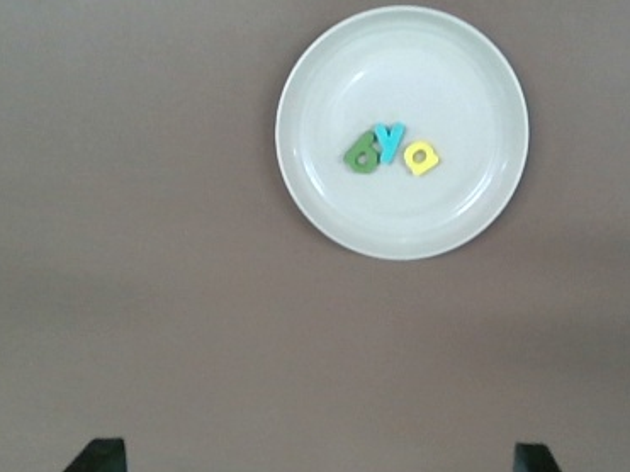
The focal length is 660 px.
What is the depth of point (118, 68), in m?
0.535
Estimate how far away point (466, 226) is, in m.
0.538
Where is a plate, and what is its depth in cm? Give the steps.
Pixel: (416, 67)
Edges: (275, 133), (527, 133)
Size in pixels = 527 - 275 = 252 px
Physical size ≈ 19.8 cm
Depth = focal length · physical size / size in pixels = 660 · 19.8 / 252 = 51.9 cm
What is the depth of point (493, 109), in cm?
52.3
